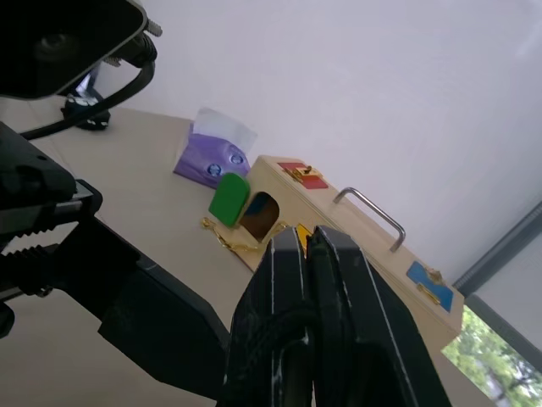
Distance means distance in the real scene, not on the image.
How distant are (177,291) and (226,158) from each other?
16.95 inches

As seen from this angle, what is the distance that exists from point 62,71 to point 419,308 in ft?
1.16

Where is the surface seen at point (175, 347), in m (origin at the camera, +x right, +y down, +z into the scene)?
(-0.030, 0.047, 0.109)

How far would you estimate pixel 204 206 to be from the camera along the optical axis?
0.51m

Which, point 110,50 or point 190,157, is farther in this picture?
point 190,157

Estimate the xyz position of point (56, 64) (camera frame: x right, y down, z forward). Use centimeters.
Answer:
(-5.5, -3.6, 8.6)

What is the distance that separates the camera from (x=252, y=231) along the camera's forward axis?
42.4cm

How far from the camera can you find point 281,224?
0.40 metres

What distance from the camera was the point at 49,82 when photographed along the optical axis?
0.09 metres

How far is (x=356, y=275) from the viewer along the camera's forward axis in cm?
6.8

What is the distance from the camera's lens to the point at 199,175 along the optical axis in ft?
1.68

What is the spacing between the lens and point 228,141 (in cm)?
54.4

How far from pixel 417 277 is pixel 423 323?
53 mm

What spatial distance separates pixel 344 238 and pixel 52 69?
86mm

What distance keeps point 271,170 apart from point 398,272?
0.599ft

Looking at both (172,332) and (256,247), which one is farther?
(256,247)

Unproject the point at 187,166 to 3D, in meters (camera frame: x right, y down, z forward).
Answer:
(-0.120, -0.056, 0.505)

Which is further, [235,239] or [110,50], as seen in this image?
[235,239]

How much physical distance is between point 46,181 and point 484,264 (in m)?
0.82

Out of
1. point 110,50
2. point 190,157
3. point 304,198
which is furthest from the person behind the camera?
point 190,157

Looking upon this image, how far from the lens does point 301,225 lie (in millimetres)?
384

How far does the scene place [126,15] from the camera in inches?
3.35

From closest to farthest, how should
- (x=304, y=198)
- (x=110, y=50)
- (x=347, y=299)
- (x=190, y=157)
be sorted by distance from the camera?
(x=347, y=299) → (x=110, y=50) → (x=304, y=198) → (x=190, y=157)
